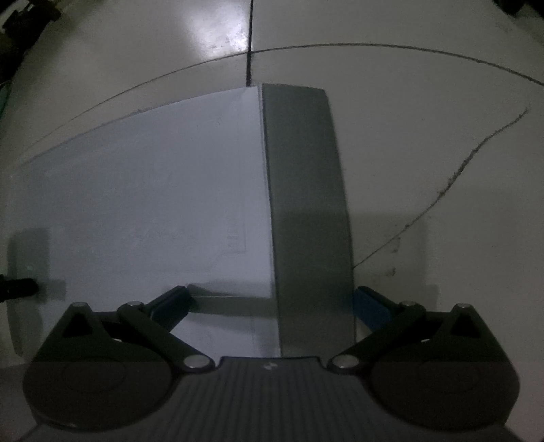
depth to the tiled floor seen at (425, 119): 20.7 cm.
the surface at (451, 190) camera depth: 19.4 cm.
the surface at (460, 127)/the surface at (125, 101) closer to camera: The surface at (460, 127).
the surface at (437, 214) z-depth: 19.5 cm.
the surface at (216, 62) vs the surface at (430, 129) depth delta: 6.6 cm.
the surface at (441, 44) camera range: 21.7 cm.
